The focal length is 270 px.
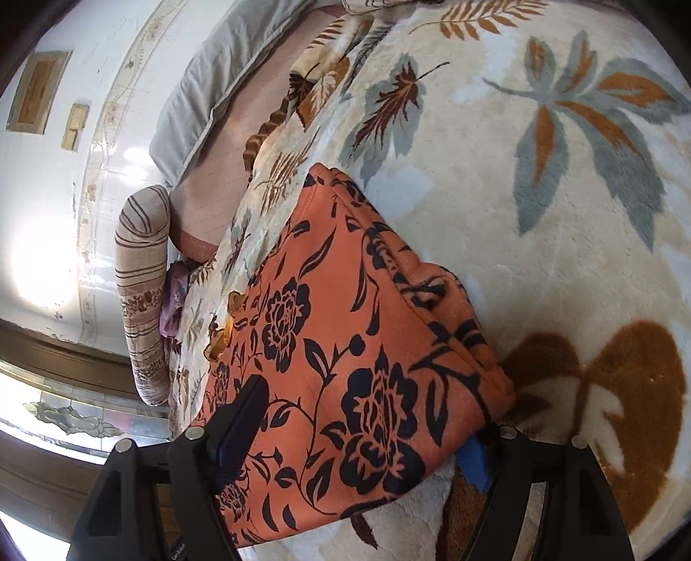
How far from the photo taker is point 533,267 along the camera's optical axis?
95 millimetres

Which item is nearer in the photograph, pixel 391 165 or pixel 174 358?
pixel 391 165

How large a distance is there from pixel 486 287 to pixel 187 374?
2.356 feet

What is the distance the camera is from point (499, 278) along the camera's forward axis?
0.352 feet

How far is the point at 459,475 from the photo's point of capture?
0.09 meters

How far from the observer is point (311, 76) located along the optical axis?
0.40 m

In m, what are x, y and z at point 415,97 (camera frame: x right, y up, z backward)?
(0.062, 0.167, -0.197)

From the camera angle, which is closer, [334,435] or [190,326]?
[334,435]

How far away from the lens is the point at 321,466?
0.12m

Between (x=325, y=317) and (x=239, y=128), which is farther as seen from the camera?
(x=239, y=128)

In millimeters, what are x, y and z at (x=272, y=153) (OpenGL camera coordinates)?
(-139, 244, -464)

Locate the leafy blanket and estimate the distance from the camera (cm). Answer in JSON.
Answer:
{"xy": [562, 193], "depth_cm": 8.8}

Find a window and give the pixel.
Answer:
[57, 412]

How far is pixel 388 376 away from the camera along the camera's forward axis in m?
0.11

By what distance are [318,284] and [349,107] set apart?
240 millimetres

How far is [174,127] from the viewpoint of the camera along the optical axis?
1.314 ft

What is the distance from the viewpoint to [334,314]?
0.16m

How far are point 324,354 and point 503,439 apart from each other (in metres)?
0.11

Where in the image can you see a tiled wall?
(57,170)

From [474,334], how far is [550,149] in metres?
0.10
